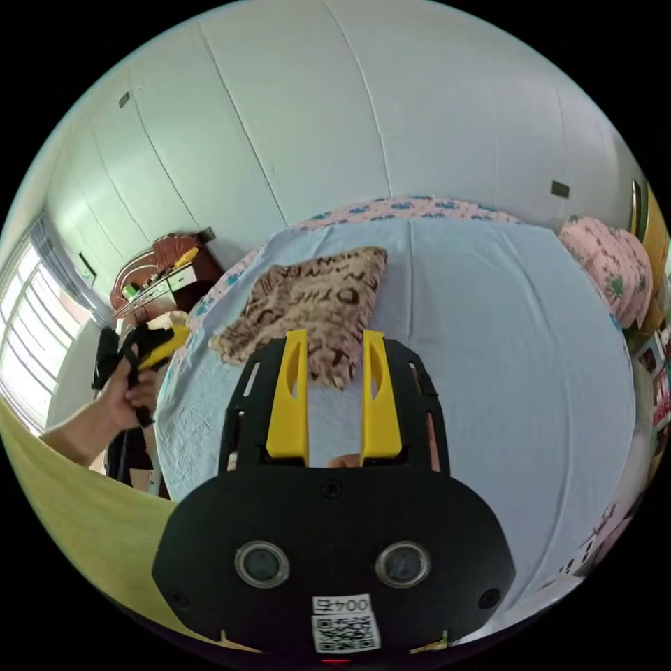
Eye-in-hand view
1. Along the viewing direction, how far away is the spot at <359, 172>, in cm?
Estimated at 69.2 cm.
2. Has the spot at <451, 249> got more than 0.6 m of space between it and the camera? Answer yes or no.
No
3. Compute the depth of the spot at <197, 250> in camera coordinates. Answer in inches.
I'd say 38.7 in.
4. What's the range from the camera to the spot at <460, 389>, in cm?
Somewhere near 22.4 cm.
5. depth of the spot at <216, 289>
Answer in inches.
Estimated at 26.0 in.
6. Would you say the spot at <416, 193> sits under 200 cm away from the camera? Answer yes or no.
Yes
